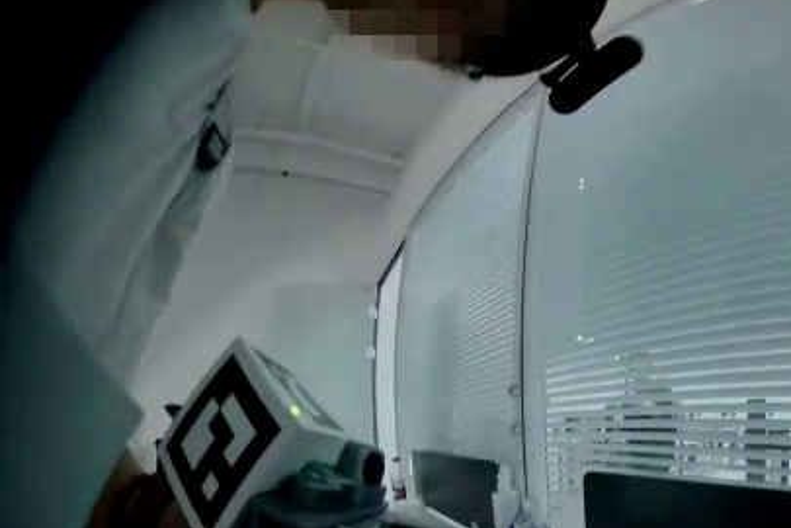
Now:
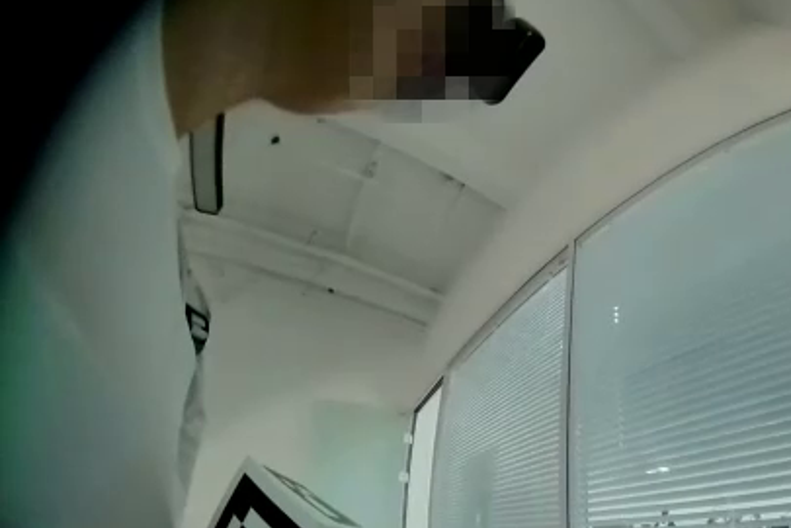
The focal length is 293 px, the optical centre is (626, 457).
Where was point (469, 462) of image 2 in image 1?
[430, 310]
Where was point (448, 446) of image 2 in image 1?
[410, 304]
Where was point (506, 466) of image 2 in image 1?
[465, 300]
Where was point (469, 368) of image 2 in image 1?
[431, 220]
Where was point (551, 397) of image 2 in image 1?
[511, 219]
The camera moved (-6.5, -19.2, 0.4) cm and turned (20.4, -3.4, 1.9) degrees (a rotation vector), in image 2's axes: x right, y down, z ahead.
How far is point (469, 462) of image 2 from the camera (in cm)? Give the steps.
In image 1: (430, 310)
Lens distortion: too large to triangulate
Depth by eye ~ 112.0 cm
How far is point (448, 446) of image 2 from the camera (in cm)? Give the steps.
In image 1: (410, 304)
Lens distortion: too large to triangulate
Depth by eye ~ 133.0 cm
